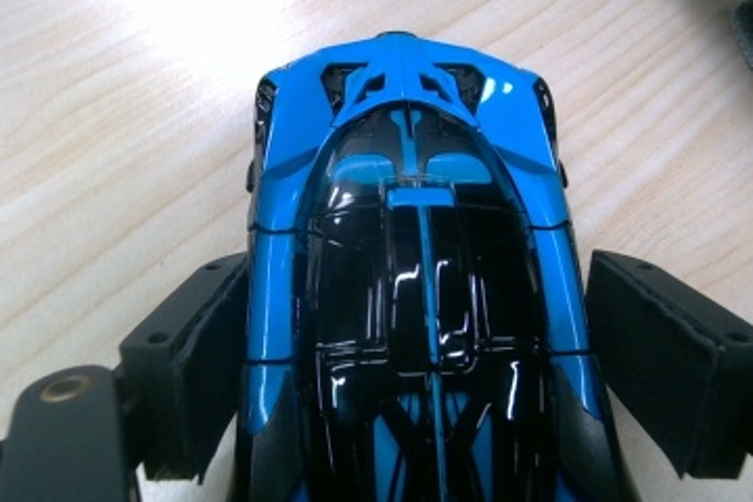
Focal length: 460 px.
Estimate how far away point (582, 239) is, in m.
0.115
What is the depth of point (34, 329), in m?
0.106
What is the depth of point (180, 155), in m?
0.125
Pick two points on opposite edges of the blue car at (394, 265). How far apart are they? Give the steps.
Physical size ≈ 5.7 cm
Edges: (249, 265), (576, 265)
Apparent size = 576 - 249 = 327 px
